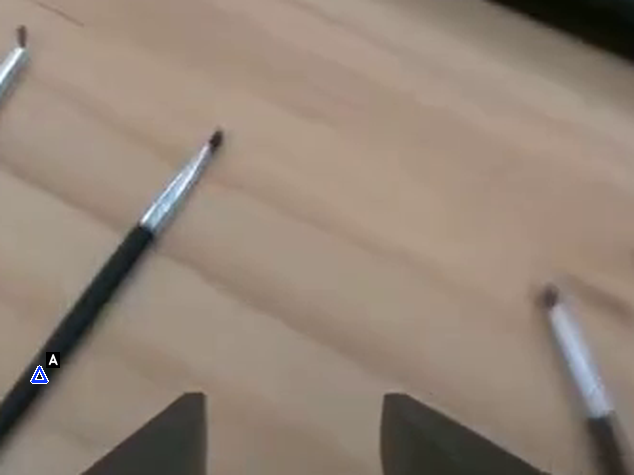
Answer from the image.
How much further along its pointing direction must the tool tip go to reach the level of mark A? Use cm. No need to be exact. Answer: 4
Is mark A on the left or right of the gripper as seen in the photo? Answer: left
